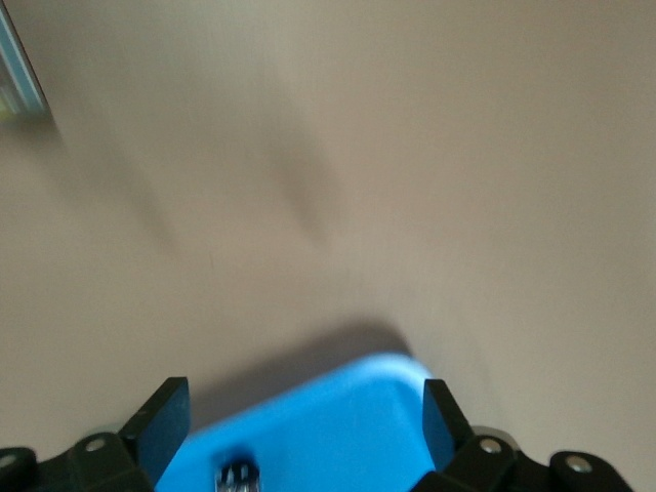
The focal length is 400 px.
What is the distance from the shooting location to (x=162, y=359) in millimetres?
266

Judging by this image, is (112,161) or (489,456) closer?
(489,456)

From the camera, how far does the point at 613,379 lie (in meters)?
0.298

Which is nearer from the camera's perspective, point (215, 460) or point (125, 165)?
point (125, 165)

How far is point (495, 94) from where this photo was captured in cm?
24.7

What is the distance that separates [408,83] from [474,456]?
20.9 cm

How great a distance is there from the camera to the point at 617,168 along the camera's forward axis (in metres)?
0.263

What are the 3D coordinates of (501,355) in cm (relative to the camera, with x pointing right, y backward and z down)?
(12.3, -28.5, 7.6)

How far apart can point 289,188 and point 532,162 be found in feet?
0.521

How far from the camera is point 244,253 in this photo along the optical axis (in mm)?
255

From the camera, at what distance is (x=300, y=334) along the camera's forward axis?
270 mm

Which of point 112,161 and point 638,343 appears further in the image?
point 638,343

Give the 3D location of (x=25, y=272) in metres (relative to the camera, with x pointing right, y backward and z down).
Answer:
(-0.192, -0.246, 0.014)

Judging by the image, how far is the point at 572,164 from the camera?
26.0cm

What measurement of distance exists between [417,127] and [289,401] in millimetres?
187

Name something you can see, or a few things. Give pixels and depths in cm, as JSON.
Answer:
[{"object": "capacitor", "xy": [235, 478], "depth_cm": 26.4}, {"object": "tray", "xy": [339, 420], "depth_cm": 28.3}]

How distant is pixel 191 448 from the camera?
244 mm

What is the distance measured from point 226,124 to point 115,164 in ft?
0.233
